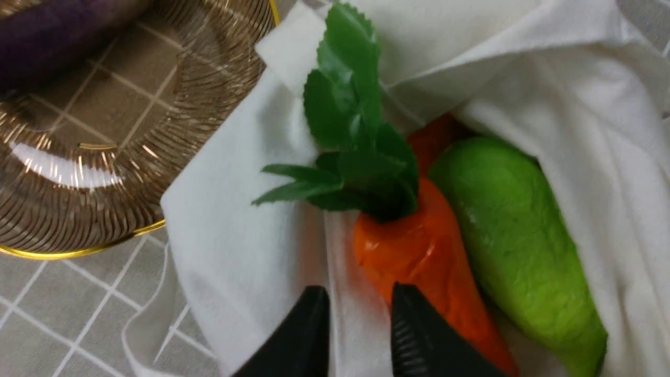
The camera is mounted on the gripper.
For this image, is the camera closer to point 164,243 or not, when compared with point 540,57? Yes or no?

No

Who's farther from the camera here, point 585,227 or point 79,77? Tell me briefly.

Comparing point 585,227 with point 79,77, the object at greater depth is point 79,77.

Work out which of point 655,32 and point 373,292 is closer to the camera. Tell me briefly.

Between point 655,32 and point 373,292, the one that comes first in depth is point 373,292.

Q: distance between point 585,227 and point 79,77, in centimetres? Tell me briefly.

The 3D distance between point 585,227 and point 79,77 comes to 29.7 centimetres.

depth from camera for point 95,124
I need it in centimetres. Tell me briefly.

The estimated depth of point 95,124 from the camera is 29.8 centimetres.

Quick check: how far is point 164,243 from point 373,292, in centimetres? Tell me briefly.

The segment joining point 164,243 and point 373,292 has a length of 16.4 centimetres.

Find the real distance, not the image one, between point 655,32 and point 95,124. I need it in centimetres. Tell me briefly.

Measured point to point, point 655,32 and point 95,124 are 37.9 centimetres apart.

